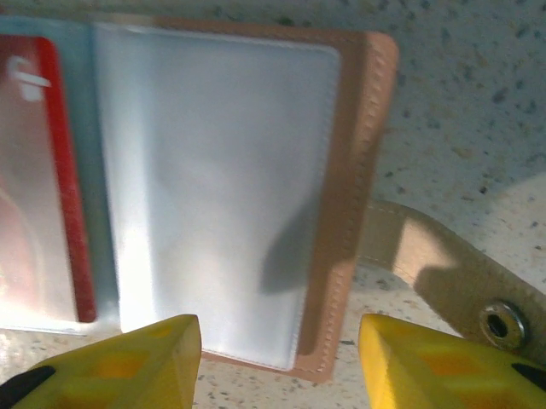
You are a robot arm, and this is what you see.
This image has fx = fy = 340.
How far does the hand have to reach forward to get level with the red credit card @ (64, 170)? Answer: about 1.7 centimeters
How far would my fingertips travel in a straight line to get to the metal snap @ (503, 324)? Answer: about 5.4 centimeters
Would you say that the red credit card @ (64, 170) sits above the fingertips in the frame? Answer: yes
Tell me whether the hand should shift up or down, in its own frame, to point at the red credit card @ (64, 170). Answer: up
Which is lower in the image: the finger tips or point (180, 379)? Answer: point (180, 379)
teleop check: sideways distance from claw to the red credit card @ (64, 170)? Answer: 5.8 centimeters to the left
